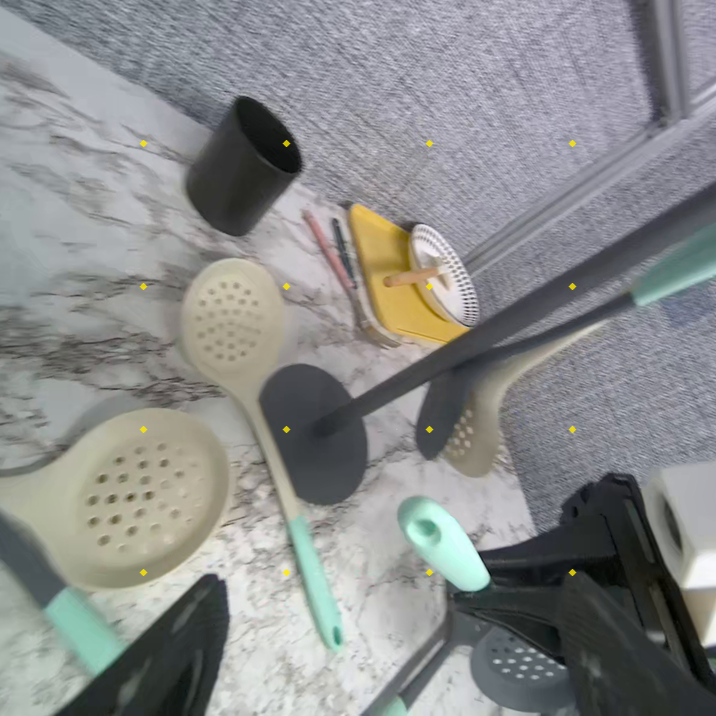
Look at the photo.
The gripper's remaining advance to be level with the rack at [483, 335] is 7.7 inches.
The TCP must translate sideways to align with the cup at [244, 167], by 5.0 inches to the left.
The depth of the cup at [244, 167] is 14.3 inches.
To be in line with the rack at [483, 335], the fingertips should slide 2.7 inches to the right.
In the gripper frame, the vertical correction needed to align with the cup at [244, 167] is 2.9 inches up.
